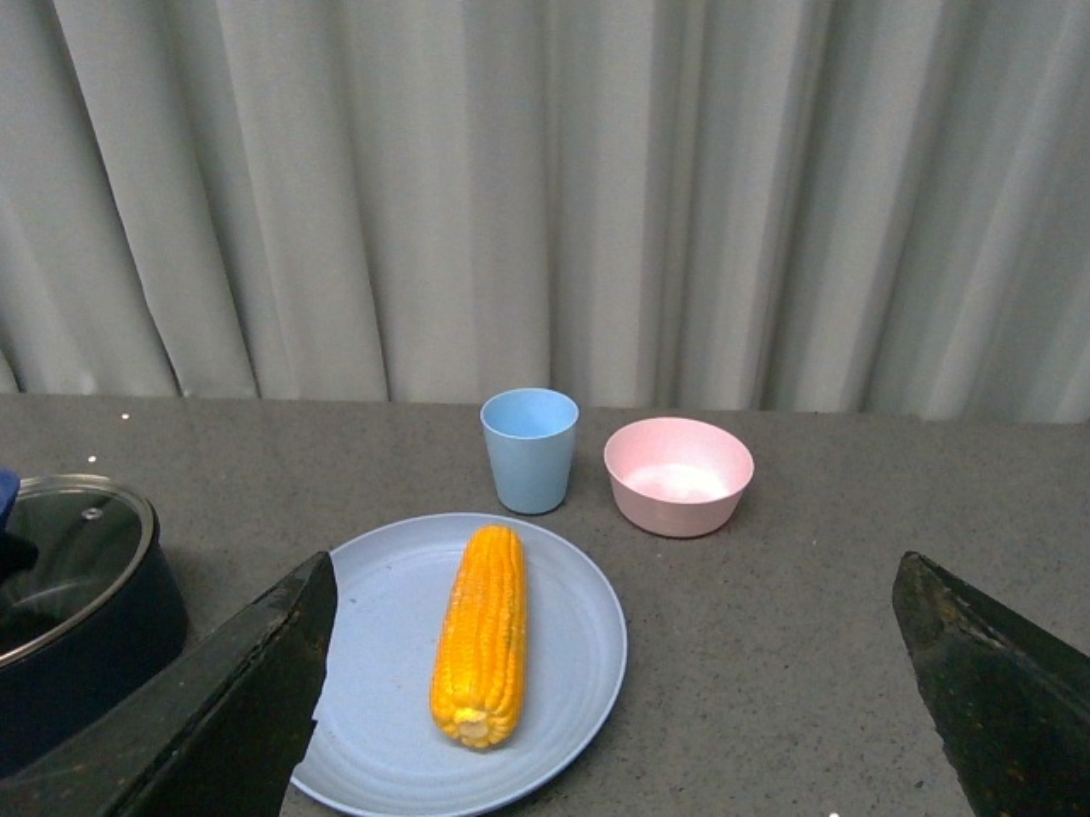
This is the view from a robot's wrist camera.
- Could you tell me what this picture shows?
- An ear of yellow corn lies on a pale blue plate, with a blue cup, a pink bowl and a dark lidded pot nearby on a gray surface.
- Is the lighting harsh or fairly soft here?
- Fairly soft and even
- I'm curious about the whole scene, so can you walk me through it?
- A speckled gray-brown surface holds a light blue plate with a yellow ear of corn, and behind it stand a blue cup and a pink bowl. A dark pot with a glass lid is partly visible at the left, and gray curtains hang across the background. Two dark gripper fingers reach in from the lower left and right.
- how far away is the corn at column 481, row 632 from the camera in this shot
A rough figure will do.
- 0.39 metres
